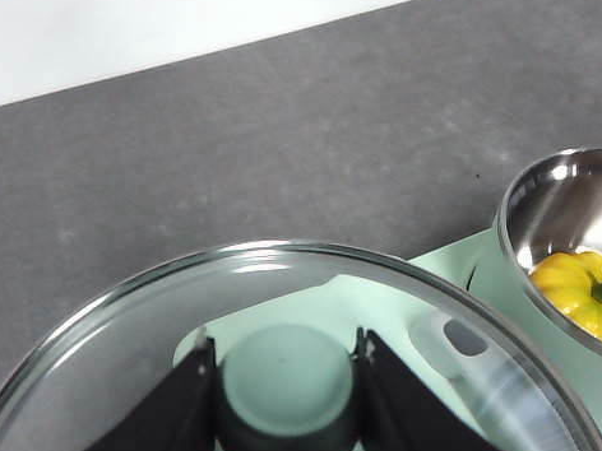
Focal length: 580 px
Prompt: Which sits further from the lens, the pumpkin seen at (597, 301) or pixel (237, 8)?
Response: pixel (237, 8)

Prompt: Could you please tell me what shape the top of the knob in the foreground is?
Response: The top of the knob is round.

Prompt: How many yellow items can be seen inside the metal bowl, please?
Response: Just one.

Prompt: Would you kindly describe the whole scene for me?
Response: A transparent lid with a rounded handle fills the foreground, with dark gripper parts around the handle. Behind it are a pale green surface and a dark grey tabletop, with a white area beyond. At the right edge, a shiny metal bowl holds something yellow that looks like a small pumpkin or pepper.

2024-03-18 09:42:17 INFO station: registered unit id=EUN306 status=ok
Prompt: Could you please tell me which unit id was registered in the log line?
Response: EUN306

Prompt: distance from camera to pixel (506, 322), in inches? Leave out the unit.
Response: 6.7

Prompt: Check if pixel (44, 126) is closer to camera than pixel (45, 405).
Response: nope

